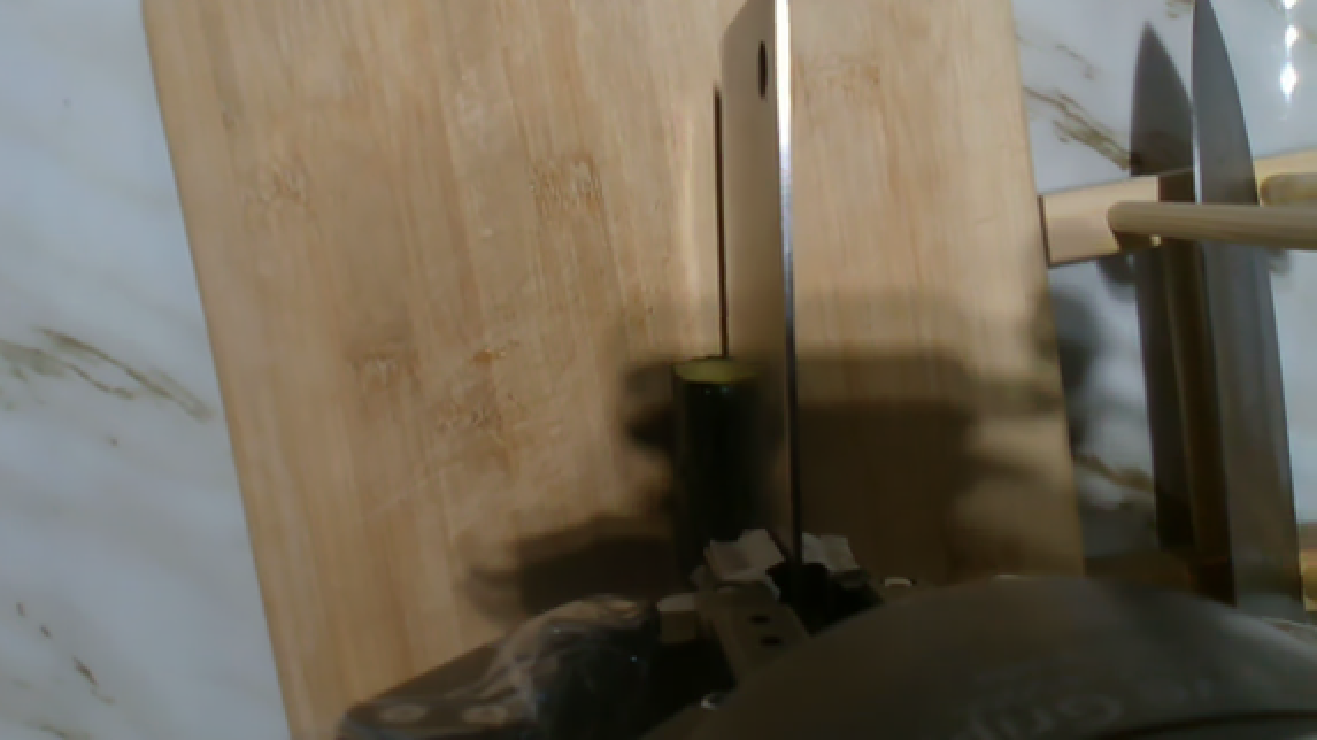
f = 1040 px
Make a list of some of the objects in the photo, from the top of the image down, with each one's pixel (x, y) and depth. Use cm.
- wooden stick: [1076, 221], 29.0 cm
- wooden stick: [1258, 226], 22.1 cm

